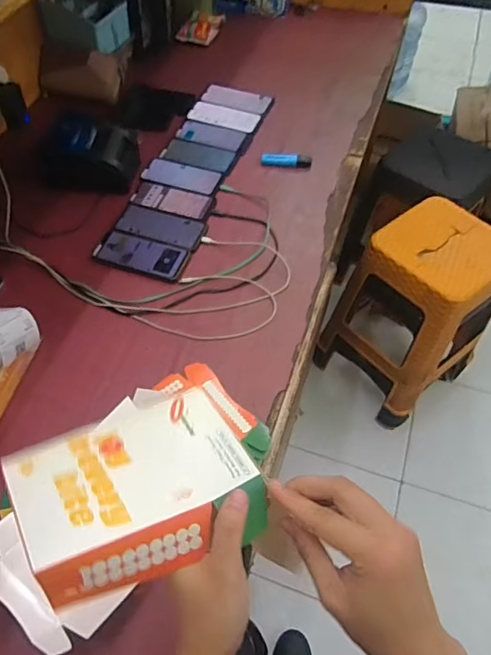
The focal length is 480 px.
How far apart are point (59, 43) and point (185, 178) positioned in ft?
1.66

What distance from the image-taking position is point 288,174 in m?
1.06

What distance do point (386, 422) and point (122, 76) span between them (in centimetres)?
129.9

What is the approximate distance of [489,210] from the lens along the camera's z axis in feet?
6.54

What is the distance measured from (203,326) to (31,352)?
0.28 meters

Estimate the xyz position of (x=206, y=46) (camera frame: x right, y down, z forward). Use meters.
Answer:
(-0.118, -0.767, 1.388)

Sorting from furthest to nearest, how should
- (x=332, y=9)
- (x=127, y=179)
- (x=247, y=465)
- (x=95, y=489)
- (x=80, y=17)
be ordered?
(x=332, y=9)
(x=80, y=17)
(x=127, y=179)
(x=247, y=465)
(x=95, y=489)

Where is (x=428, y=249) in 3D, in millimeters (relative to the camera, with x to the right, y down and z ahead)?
(459, -192, 1299)

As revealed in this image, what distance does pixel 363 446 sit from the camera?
1701 millimetres

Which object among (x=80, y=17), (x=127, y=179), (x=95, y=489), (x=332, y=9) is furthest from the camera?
(x=332, y=9)

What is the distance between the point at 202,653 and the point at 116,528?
0.09 meters

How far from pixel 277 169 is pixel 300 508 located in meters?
0.90

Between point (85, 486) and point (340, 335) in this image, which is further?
point (340, 335)

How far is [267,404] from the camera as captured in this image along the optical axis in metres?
0.72

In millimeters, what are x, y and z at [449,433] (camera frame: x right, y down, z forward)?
(661, 359, 1628)

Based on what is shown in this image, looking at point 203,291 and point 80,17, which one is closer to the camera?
point 203,291

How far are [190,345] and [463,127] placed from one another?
194.7 cm

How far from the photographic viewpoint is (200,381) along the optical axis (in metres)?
0.71

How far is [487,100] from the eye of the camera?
2209mm

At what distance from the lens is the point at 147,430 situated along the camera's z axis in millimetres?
333

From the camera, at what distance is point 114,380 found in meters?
0.73

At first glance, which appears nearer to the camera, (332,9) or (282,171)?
(282,171)

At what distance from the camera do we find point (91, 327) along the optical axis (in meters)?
0.79
